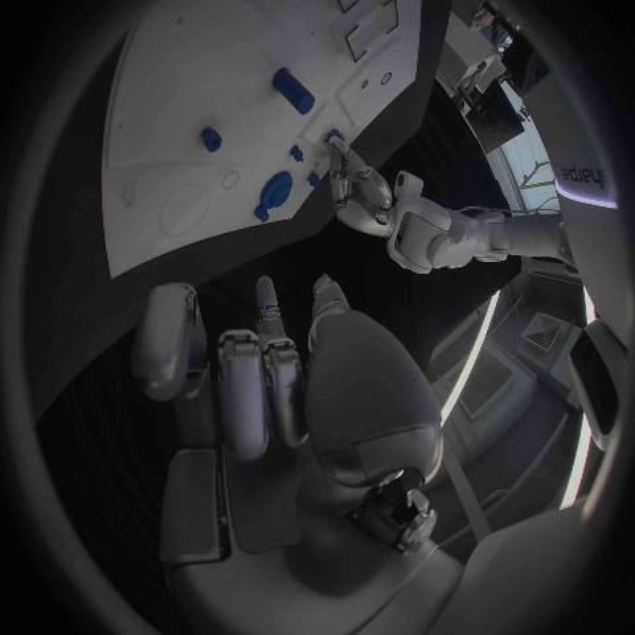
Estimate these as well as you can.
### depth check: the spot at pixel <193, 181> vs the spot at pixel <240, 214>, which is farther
The spot at pixel <240, 214>

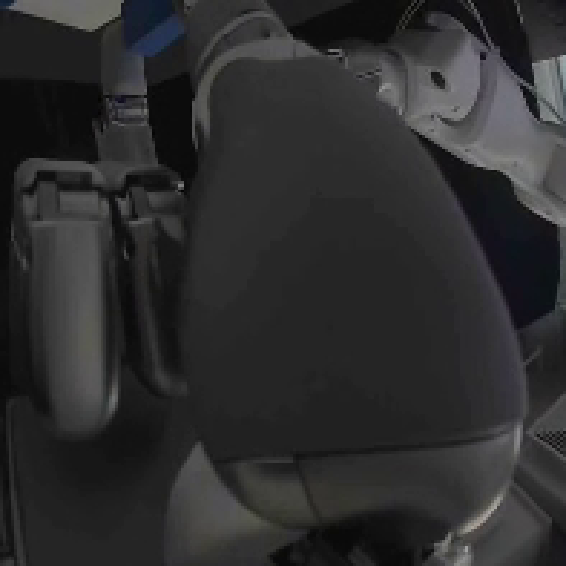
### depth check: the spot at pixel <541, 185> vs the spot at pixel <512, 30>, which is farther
The spot at pixel <512, 30>

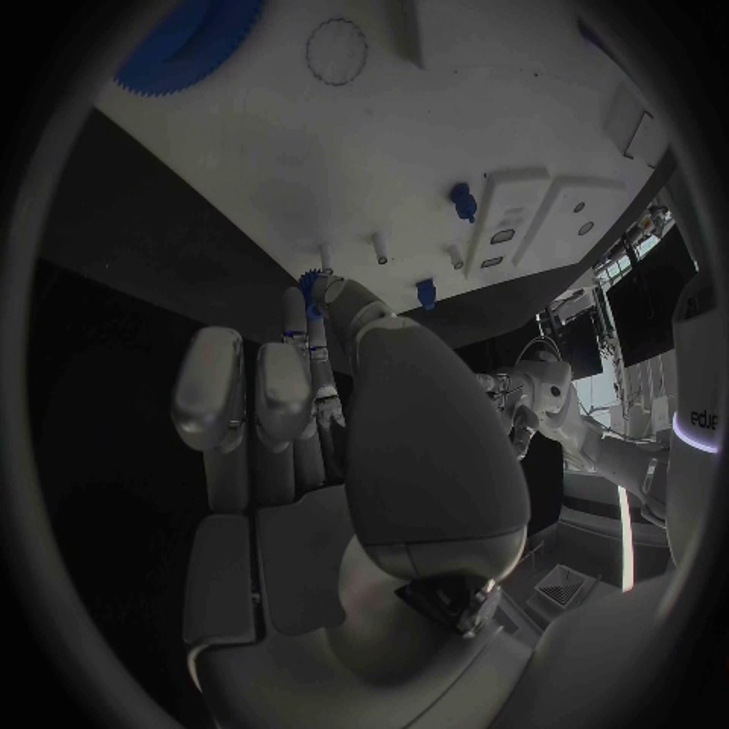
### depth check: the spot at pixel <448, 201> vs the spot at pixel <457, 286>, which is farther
The spot at pixel <457, 286>

